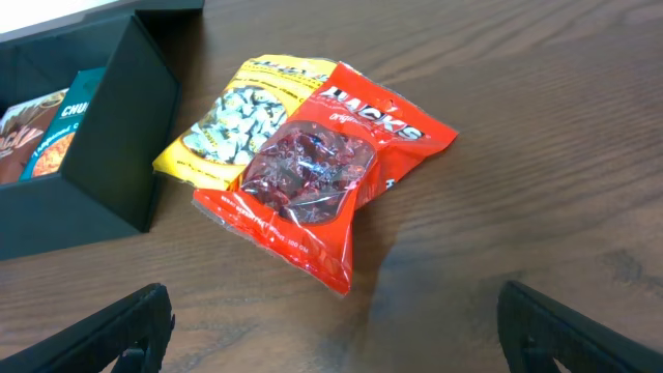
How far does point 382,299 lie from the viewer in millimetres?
191

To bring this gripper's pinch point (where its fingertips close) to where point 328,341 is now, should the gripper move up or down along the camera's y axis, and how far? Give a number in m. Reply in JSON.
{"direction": "down", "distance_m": 0.051}

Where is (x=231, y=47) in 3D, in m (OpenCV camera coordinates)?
(-0.109, -0.155, 0.376)

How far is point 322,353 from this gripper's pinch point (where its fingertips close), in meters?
0.10

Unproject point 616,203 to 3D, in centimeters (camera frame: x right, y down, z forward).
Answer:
(16.9, 1.1, 19.5)

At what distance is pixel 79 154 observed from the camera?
20.5cm

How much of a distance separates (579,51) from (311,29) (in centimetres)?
24.7

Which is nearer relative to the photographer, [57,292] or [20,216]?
[20,216]

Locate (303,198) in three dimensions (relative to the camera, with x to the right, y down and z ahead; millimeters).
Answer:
(-15, 8, 196)

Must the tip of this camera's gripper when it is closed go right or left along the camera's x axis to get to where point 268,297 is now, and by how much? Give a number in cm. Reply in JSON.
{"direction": "left", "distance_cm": 3.6}

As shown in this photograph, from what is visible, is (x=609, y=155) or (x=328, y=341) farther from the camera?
(x=609, y=155)

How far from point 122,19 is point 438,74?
0.908 feet

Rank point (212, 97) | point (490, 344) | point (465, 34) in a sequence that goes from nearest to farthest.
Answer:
1. point (490, 344)
2. point (465, 34)
3. point (212, 97)

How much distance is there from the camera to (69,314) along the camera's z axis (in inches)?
8.91

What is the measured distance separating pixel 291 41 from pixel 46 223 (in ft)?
0.88

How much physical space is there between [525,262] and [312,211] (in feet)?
0.40

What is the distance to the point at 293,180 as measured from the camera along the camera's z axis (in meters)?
0.20

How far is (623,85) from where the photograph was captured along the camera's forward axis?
0.788 ft

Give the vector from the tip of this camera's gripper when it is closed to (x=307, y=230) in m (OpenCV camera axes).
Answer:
(-0.012, -0.010, 0.091)

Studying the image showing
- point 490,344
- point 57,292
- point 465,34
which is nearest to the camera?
point 490,344

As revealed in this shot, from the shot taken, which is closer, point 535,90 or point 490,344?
point 490,344

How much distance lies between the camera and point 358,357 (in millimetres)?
177

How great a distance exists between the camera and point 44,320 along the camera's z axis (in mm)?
227

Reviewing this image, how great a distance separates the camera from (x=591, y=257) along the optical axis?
182mm

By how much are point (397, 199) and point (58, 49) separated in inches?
13.15

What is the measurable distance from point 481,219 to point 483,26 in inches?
7.95

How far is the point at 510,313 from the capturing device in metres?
0.09
